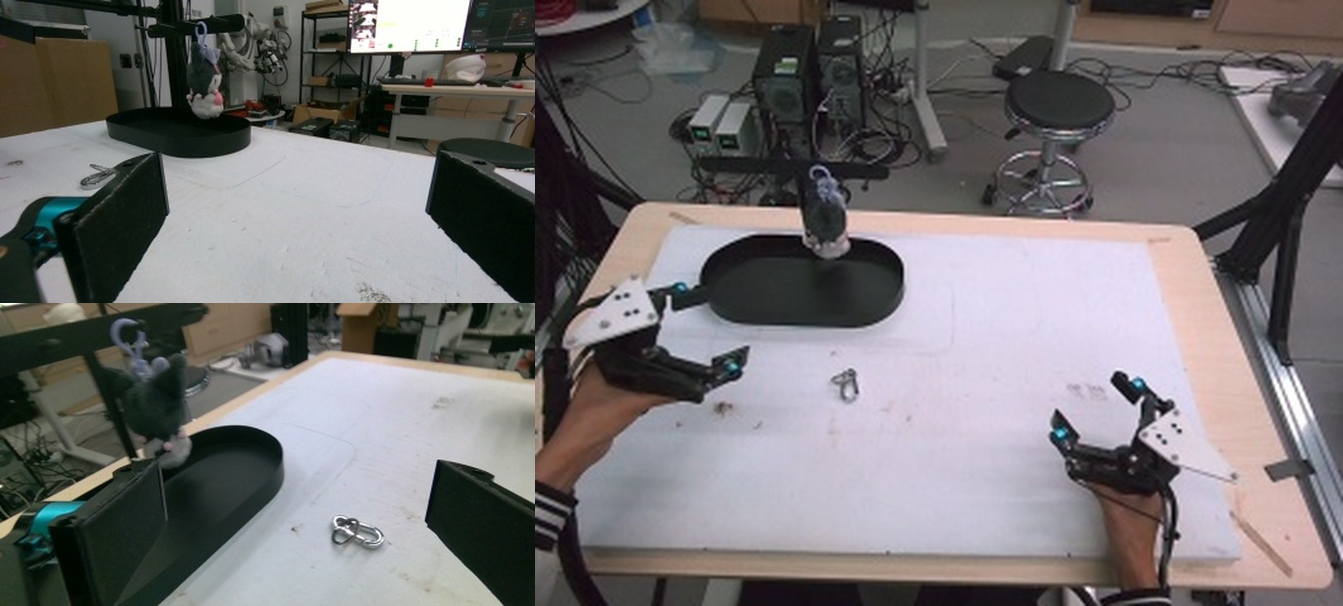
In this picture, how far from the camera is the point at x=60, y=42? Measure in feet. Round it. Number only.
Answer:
5
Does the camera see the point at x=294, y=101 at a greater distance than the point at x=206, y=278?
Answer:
yes
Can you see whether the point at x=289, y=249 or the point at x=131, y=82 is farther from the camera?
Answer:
point at x=131, y=82
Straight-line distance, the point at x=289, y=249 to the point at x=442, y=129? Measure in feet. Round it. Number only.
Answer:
6
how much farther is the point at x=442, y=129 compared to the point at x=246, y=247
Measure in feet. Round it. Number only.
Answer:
5
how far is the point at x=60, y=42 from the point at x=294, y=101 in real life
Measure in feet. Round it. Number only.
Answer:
8
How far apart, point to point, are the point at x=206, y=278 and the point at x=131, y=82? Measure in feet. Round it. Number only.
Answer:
7
